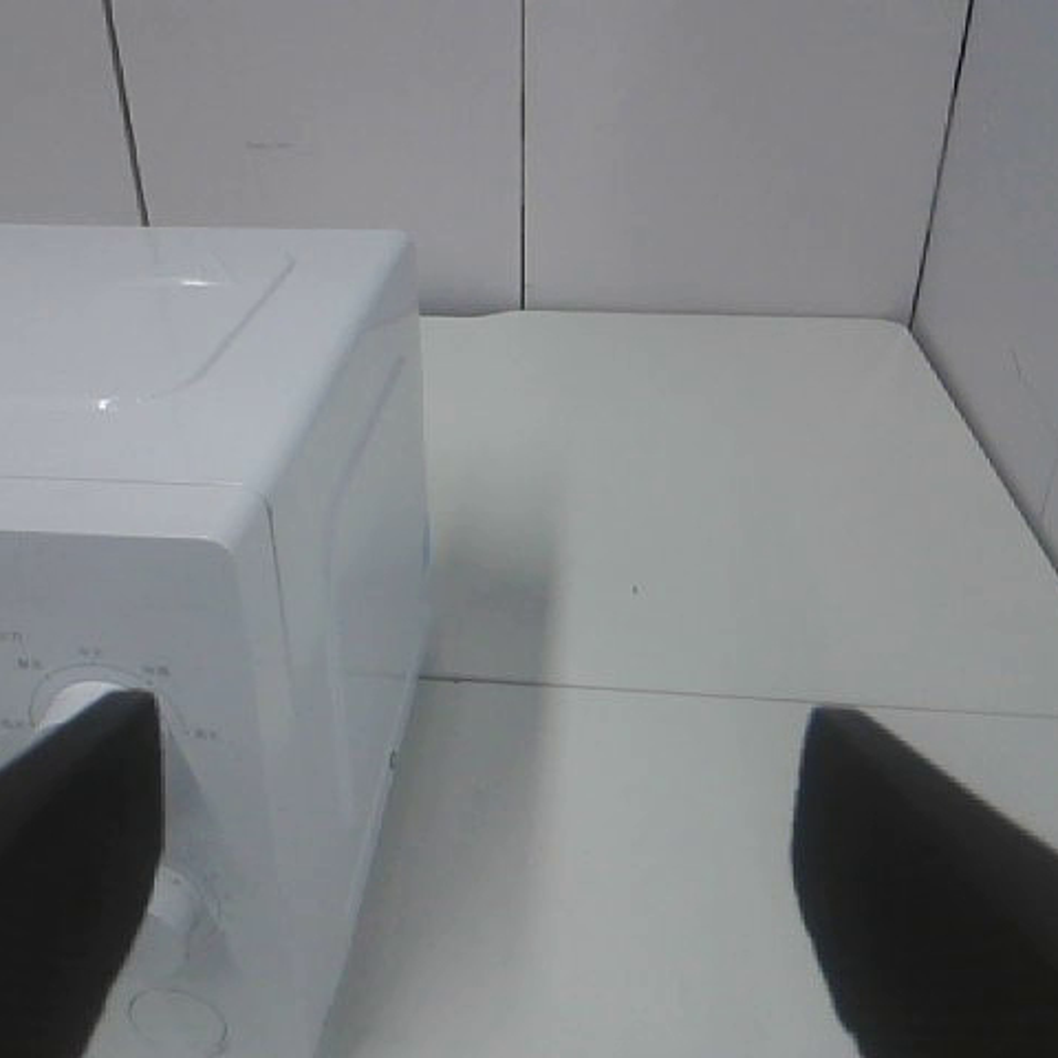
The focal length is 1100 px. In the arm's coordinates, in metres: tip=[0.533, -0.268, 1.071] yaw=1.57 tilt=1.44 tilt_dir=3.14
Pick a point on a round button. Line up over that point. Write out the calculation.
Round button: at (177, 1023)
Going straight down, the gripper lands: below the picture
Error right in the picture ≈ -0.104 m
Error up in the picture ≈ 0.169 m
Picture right, in the arm's axes = (cos(yaw), sin(yaw)) = (cos(1.57), sin(1.57)) = (0.001, 1.000)
Picture up, in the arm's axes = (-sin(yaw), cos(yaw)) = (-1.000, 0.001)
Move = error right · picture right + error up · picture up = -0.104 · (0.001, 1.000) + 0.169 · (-1.000, 0.001) = (-0.169, -0.104) m
Goal = tip + move = (0.533, -0.268) + (-0.169, -0.104) = (0.364, -0.372) m
Distance to move = √((-0.169)² + (-0.104)²) = 0.198 m
Lined up to begin with (within 0.02 m)? 0.198 ≥ 0.02, so no
